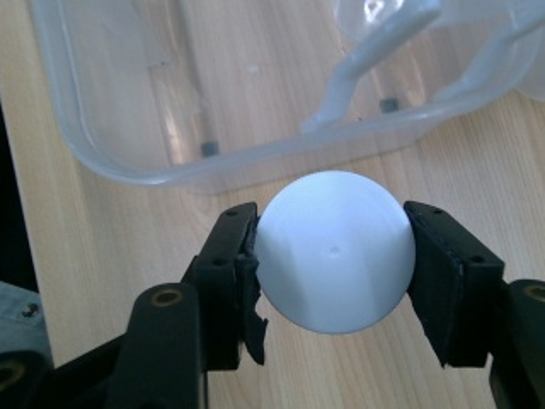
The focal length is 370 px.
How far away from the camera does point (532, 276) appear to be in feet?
0.74

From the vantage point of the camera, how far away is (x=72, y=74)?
15.9 centimetres

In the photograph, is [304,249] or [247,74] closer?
[304,249]

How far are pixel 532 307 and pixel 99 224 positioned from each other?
24.4 centimetres

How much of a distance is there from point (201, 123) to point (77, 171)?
3.42 inches

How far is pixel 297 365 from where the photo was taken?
233 mm

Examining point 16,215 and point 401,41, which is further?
point 16,215

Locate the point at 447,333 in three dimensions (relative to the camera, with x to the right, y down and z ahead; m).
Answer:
(0.036, 0.026, 0.073)

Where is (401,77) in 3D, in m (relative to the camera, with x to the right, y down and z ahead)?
(0.085, -0.084, 0.239)

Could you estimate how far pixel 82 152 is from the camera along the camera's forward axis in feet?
0.48

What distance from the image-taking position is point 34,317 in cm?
30.4

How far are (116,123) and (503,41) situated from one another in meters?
0.22

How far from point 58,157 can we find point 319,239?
8.90 inches

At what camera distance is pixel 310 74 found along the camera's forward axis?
0.24m

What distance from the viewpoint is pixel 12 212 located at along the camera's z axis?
0.27 m

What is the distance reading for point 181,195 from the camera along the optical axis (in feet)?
0.81

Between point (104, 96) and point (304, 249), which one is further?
point (104, 96)
